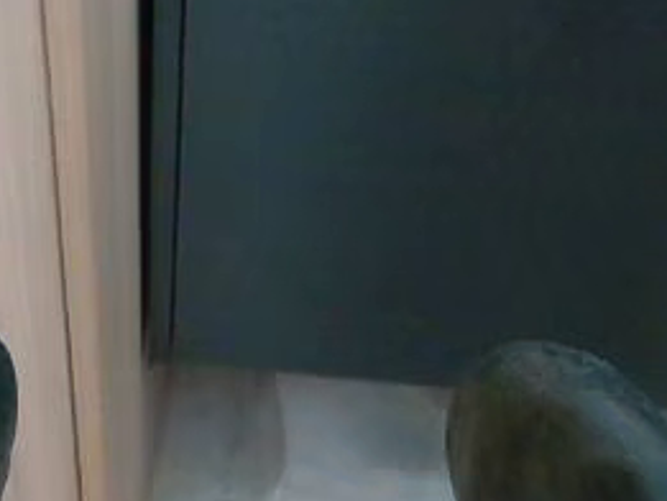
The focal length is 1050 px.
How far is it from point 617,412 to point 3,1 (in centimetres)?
39.5

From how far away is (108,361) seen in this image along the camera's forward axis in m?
0.61

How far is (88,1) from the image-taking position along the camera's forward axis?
0.46 metres

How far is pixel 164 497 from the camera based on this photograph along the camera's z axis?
0.98 m

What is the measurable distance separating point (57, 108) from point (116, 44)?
0.09m

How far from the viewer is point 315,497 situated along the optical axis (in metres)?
1.01

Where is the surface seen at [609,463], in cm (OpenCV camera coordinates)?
(2.0, 1.6, 8.1)

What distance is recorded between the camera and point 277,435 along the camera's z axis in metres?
1.07

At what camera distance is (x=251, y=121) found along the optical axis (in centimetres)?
66.7

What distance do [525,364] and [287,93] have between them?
1.875 ft

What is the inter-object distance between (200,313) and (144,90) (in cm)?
18.1

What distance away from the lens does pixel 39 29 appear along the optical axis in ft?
1.44

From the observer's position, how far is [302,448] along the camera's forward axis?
41.60 inches

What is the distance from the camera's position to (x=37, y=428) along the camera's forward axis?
60.0 cm

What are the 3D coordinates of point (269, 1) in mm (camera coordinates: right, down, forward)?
(-39, -144, 618)

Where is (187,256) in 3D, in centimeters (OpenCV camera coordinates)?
(-10.4, 0.4, 73.5)
